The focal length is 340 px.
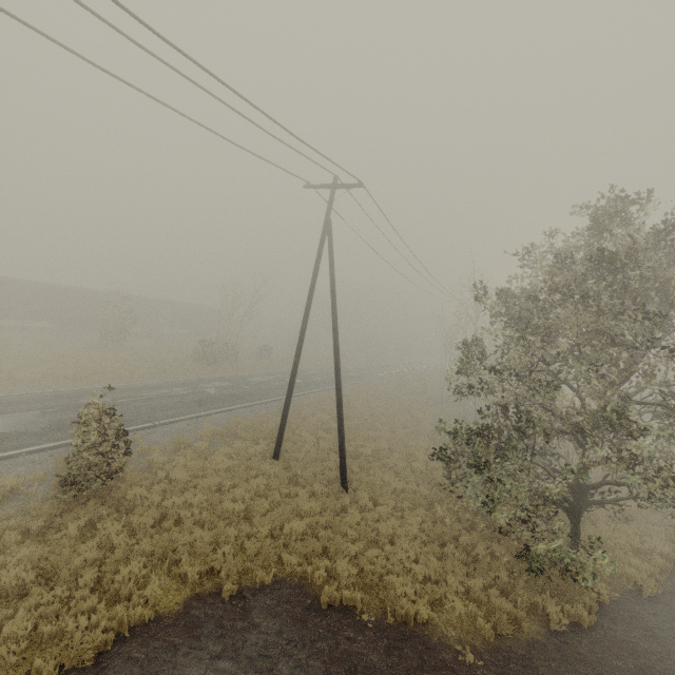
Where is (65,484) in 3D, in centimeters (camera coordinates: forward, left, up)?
(963, 775, -420)

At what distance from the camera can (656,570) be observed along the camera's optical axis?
11055 mm

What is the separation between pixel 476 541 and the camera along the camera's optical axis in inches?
421

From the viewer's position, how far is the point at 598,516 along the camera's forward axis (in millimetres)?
14188

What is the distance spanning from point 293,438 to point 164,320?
33647 mm

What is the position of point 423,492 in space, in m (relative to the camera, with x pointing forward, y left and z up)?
(14.13, -3.60, -6.47)

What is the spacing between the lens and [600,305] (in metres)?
8.38

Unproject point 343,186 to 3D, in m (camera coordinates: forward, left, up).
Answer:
(13.26, -0.23, 5.95)

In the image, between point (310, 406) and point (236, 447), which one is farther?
point (310, 406)

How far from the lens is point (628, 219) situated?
8.63 metres

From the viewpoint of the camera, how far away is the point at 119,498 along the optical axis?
10180 millimetres

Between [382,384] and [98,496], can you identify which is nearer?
[98,496]

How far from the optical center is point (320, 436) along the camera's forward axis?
61.0 feet

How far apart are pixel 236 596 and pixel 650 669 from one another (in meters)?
9.74

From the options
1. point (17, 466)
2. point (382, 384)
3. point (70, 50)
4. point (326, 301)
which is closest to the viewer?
point (70, 50)

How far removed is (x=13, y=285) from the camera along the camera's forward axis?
3159 centimetres

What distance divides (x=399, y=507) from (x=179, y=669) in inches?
329

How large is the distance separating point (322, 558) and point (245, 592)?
2212 millimetres

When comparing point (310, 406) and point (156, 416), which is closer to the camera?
point (156, 416)

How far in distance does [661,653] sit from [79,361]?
113 ft

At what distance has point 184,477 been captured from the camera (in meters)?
11.9

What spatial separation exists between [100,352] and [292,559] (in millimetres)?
29734

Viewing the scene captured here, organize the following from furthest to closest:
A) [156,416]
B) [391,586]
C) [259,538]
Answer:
[156,416] → [259,538] → [391,586]
